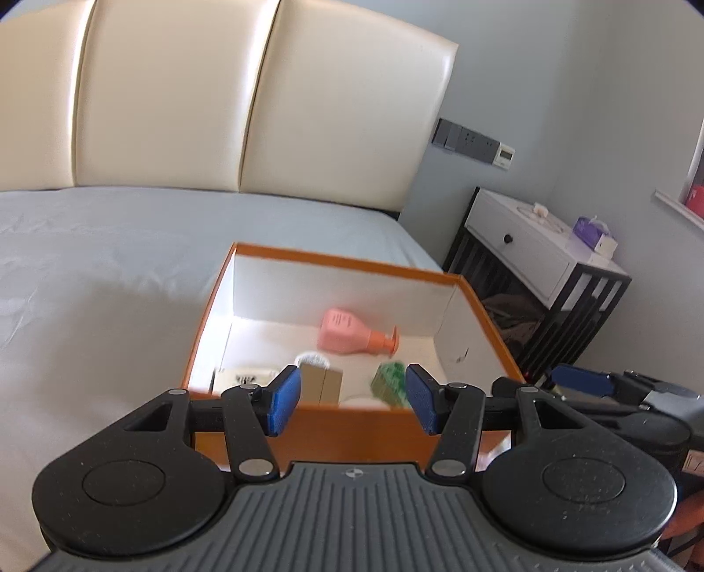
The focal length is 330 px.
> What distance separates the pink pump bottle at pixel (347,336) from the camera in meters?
0.405
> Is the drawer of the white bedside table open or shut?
The drawer is shut.
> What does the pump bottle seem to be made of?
It seems to be made of plastic.
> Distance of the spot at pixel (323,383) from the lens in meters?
0.305
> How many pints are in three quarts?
Six pints
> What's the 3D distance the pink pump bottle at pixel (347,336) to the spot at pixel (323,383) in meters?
0.108
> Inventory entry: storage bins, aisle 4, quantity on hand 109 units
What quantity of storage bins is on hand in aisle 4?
There are 109 units on hand.
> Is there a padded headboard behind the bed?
Yes, there is.
